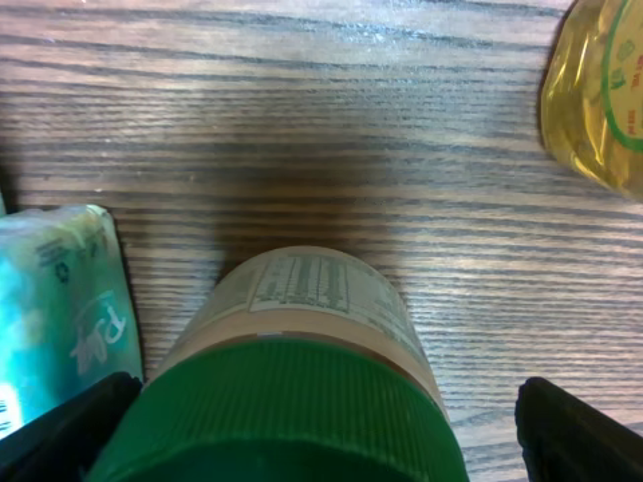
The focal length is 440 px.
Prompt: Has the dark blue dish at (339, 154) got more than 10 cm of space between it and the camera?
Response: Not in this picture

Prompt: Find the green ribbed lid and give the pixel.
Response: (303, 400)

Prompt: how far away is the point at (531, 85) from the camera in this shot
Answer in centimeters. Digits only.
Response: 12.1

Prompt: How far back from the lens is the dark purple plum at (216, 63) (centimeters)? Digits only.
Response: Dark purple plum not found

